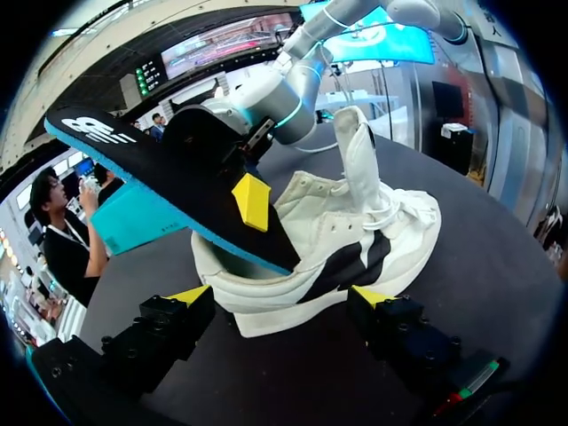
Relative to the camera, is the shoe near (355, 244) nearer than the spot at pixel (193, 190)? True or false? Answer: False.
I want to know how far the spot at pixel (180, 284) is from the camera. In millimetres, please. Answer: Approximately 253 millimetres.
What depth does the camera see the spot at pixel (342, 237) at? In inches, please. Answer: Approximately 5 inches.
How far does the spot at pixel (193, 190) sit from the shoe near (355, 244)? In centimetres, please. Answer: Approximately 12 centimetres.
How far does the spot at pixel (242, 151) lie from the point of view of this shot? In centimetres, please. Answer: Approximately 18 centimetres.
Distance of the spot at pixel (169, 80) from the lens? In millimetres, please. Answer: Approximately 4648 millimetres.
